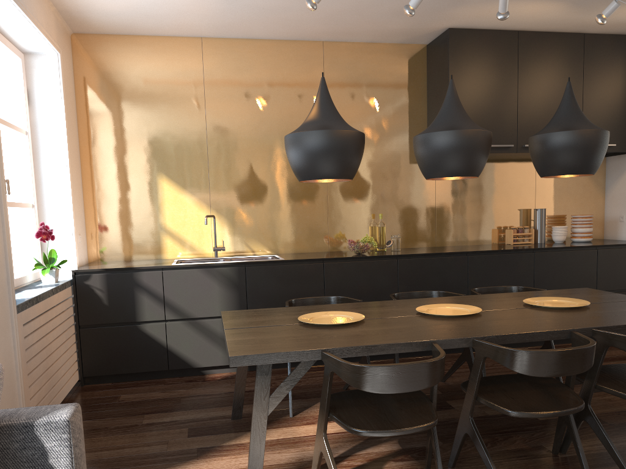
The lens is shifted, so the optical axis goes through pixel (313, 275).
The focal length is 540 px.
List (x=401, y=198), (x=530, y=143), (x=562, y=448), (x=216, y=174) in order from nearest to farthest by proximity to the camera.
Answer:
1. (x=562, y=448)
2. (x=530, y=143)
3. (x=216, y=174)
4. (x=401, y=198)

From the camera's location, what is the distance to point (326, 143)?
2.56 meters

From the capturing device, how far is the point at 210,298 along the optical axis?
13.8 ft

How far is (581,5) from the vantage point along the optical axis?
4.19 metres

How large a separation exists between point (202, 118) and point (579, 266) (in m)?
3.59

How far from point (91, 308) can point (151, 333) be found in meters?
0.48

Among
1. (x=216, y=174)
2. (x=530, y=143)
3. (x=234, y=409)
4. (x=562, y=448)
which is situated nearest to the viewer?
(x=562, y=448)

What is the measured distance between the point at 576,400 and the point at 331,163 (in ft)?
5.07

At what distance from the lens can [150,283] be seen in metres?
4.11

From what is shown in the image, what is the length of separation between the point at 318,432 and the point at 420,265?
245 centimetres

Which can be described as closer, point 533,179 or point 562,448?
point 562,448

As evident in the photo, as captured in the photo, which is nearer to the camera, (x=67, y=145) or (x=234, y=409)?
(x=234, y=409)

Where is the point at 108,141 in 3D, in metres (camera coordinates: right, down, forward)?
(-1.74, -1.13, 4.60)

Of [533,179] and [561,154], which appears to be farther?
[533,179]

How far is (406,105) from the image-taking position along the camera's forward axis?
5079 millimetres

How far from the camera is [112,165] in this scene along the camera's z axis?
462 cm

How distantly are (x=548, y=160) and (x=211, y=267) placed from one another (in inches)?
98.0

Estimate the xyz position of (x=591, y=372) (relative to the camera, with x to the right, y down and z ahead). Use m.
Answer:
(1.31, 0.46, 2.54)

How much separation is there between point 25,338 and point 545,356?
2.64 metres

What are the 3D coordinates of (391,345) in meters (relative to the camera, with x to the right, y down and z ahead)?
(0.34, 0.30, 2.33)

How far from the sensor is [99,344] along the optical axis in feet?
13.4

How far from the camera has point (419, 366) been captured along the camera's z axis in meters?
2.06

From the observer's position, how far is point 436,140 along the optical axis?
273 cm
